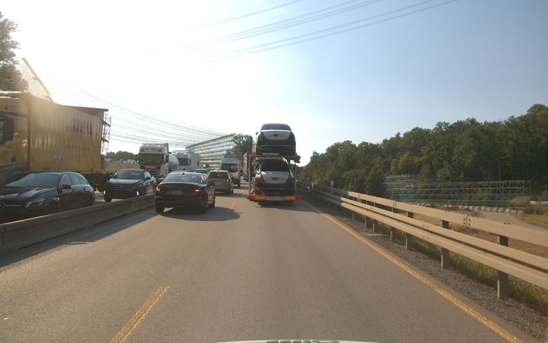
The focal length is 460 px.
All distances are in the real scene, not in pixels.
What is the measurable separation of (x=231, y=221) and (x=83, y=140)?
34.7 ft

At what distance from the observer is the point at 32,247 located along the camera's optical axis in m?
9.14

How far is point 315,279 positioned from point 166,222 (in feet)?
26.4

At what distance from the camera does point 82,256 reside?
8.33 meters

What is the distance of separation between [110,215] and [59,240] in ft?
13.9

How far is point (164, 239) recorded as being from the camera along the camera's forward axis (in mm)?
10361

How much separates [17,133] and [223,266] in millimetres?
11653

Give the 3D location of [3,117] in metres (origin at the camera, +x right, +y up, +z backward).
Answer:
(-8.77, 1.55, -14.73)

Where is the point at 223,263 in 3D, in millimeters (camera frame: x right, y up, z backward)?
(-917, -1516, -7720)

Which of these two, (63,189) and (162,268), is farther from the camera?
(63,189)

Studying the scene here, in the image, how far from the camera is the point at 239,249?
913 centimetres

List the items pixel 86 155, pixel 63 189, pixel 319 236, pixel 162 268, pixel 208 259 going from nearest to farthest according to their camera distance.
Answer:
pixel 162 268, pixel 208 259, pixel 319 236, pixel 63 189, pixel 86 155

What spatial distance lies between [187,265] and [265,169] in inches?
546

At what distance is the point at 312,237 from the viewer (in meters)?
11.0

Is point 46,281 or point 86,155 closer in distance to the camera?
point 46,281

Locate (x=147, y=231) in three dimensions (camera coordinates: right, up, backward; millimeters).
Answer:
(-3344, -1515, -11749)

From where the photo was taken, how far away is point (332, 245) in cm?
995

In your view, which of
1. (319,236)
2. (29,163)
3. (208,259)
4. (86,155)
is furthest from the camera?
(86,155)

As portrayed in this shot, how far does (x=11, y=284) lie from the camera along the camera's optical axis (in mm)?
6199

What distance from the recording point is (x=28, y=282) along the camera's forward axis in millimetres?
6241

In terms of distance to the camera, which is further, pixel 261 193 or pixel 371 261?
pixel 261 193

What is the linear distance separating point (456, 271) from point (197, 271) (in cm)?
431

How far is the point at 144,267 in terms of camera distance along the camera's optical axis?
741 cm
